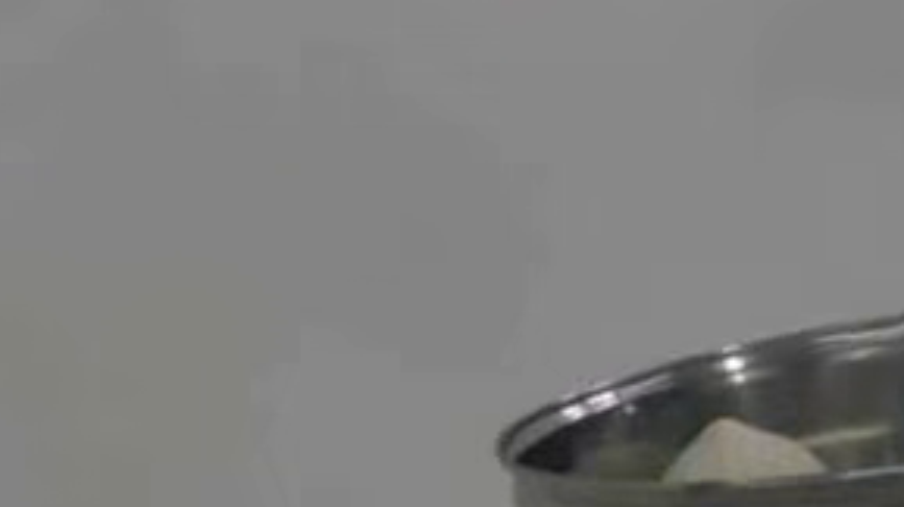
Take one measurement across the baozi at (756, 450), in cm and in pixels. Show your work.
Actual size ≈ 5.2 cm
Opposite edges: (683, 450), (811, 450)
Apparent size = 811 - 683 = 128 px
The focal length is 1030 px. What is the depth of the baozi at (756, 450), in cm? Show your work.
Depth = focal length · actual size / apparent size = 1030 · 5.2 / 128 = 41.8 cm
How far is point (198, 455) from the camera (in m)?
0.684
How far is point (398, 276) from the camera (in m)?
0.688
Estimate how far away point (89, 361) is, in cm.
67.1
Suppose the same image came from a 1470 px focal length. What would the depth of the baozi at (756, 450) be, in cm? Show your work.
Depth = focal length · actual size / apparent size = 1470 · 5.2 / 128 = 59.7 cm
